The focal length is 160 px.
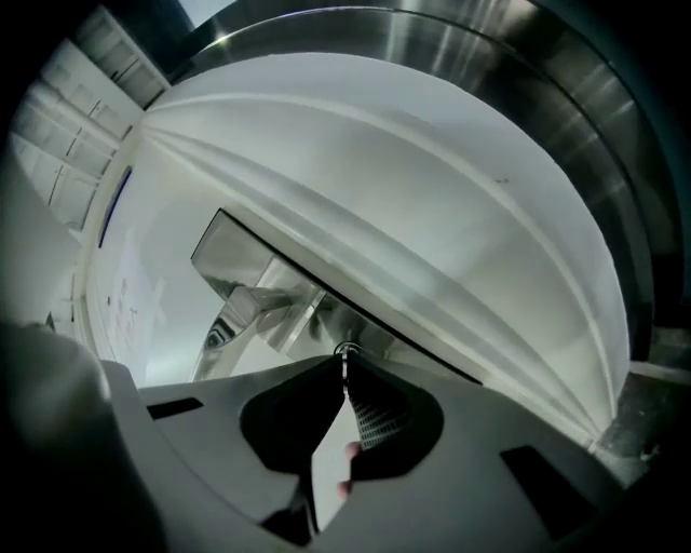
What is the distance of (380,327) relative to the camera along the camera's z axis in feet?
0.400

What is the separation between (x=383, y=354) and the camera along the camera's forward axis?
0.397 ft

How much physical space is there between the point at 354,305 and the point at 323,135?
5.36 inches

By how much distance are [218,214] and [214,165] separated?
0.054 m

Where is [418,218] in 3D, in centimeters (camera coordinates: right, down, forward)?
(4.6, -3.7, 9.6)

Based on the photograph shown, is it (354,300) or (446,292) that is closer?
(446,292)

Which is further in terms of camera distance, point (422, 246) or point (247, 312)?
point (422, 246)

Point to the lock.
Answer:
(348, 350)

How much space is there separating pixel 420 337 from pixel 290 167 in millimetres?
171

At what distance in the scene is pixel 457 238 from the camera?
0.092 meters

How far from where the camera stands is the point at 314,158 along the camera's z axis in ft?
0.342

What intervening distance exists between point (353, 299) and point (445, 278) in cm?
7.1

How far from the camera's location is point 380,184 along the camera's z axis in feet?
0.322

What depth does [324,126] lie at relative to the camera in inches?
3.90

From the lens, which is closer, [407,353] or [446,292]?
[446,292]

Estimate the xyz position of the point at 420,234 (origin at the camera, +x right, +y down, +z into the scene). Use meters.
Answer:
(0.047, -0.026, 0.098)

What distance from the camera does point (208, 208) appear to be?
15.0 centimetres

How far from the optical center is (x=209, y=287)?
144 millimetres
